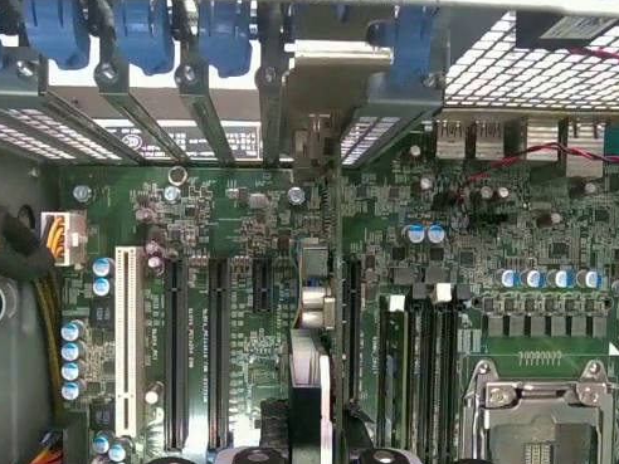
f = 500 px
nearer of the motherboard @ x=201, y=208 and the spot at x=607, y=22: The spot at x=607, y=22
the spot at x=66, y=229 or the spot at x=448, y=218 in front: The spot at x=66, y=229
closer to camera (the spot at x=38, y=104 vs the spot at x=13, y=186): The spot at x=38, y=104
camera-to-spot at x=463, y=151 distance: 8.9 in
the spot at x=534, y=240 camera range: 9.7 in
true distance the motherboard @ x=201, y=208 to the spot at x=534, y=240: 6.4 in
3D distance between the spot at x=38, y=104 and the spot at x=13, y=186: 3.3 in
